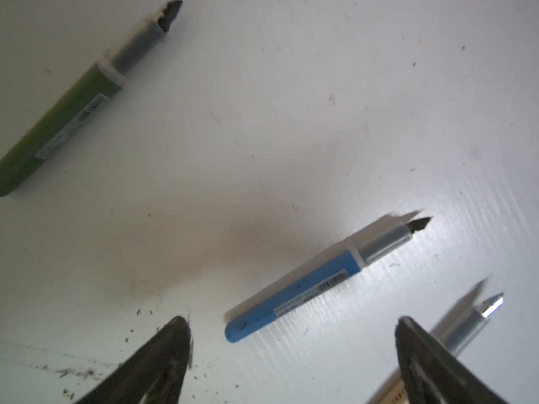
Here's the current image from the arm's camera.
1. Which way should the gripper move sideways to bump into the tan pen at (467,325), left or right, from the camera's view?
Right.
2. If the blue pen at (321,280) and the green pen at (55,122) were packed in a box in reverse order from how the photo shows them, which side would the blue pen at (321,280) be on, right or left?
Left.
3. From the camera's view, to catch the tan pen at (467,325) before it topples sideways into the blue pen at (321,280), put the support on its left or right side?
Left.
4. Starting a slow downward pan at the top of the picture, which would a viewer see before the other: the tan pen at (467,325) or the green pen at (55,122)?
The green pen.
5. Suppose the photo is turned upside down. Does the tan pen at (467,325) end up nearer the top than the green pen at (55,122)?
Yes.
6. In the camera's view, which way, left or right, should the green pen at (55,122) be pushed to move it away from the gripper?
Left.
